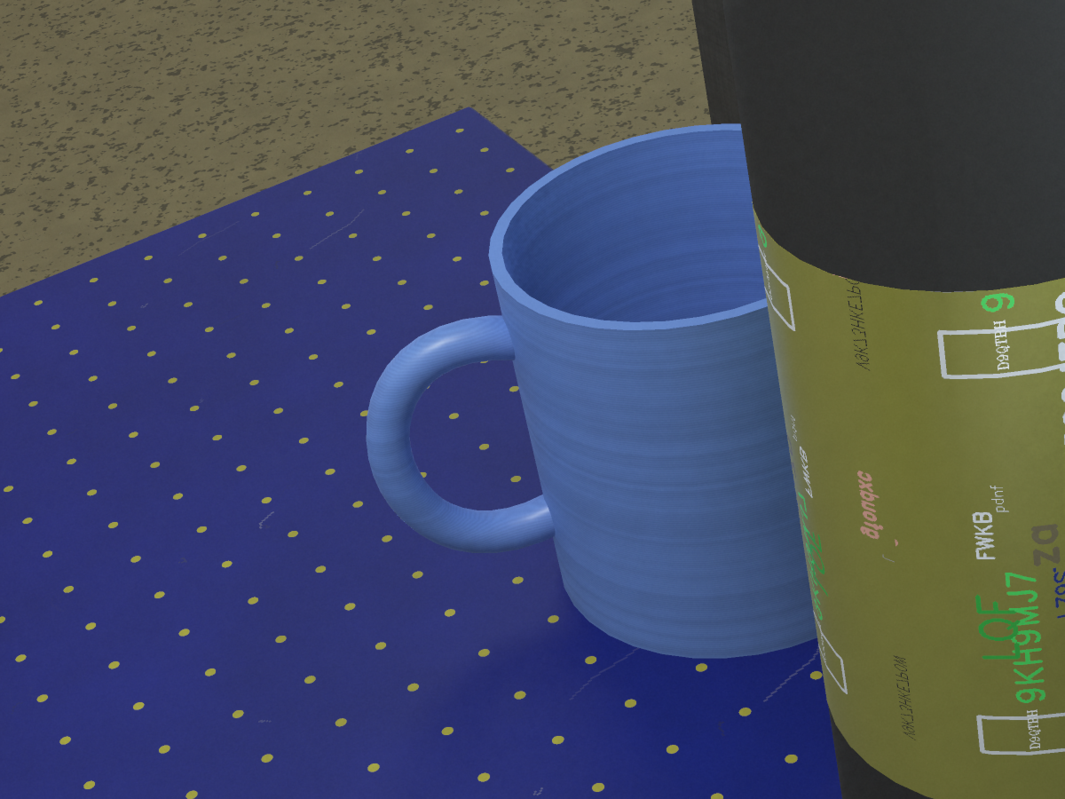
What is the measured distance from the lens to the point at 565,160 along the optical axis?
90.32 inches

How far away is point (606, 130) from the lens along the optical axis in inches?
91.78

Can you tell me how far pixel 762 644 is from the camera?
51.0 cm

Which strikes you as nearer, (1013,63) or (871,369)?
(1013,63)

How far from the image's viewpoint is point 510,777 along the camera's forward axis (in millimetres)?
494

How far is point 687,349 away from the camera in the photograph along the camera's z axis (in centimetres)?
46.6

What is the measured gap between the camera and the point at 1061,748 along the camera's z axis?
39.5 cm

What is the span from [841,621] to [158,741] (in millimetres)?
190

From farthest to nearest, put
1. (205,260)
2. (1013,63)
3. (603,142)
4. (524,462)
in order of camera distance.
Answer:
(603,142)
(205,260)
(524,462)
(1013,63)

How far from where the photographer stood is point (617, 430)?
0.48m

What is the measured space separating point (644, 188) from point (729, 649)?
0.362ft

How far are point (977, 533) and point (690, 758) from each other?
0.14 meters

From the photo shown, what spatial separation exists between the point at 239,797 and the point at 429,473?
0.12 m

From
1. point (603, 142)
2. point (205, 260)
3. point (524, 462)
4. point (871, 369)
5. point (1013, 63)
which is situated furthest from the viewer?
point (603, 142)

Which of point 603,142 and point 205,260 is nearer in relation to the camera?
point 205,260

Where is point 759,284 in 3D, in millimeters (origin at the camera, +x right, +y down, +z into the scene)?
(55, -28, 551)

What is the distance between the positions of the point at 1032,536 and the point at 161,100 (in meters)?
2.30

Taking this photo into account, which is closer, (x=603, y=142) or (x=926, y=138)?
(x=926, y=138)

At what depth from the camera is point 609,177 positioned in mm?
534

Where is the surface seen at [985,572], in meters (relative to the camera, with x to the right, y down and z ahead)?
(0.074, 0.028, 0.374)

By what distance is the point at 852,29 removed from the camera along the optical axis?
32.8cm

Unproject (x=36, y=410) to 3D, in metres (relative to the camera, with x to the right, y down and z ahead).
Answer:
(-0.142, 0.003, 0.655)

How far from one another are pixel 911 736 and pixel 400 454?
0.492ft
